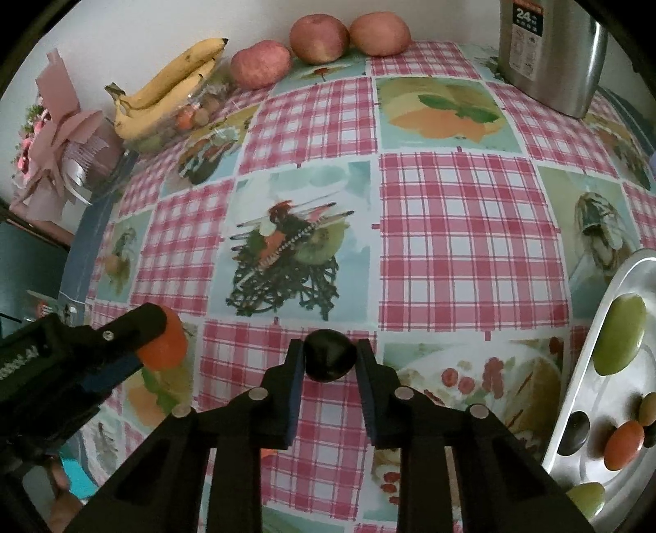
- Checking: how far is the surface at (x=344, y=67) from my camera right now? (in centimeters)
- 21.8 cm
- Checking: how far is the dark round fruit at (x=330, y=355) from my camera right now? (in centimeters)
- 11.5 cm
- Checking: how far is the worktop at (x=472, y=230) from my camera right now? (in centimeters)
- 13.0 cm
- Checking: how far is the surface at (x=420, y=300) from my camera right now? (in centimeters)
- 13.1 cm
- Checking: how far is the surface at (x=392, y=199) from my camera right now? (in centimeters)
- 15.1 cm
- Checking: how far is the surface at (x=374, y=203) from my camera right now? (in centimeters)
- 15.4 cm
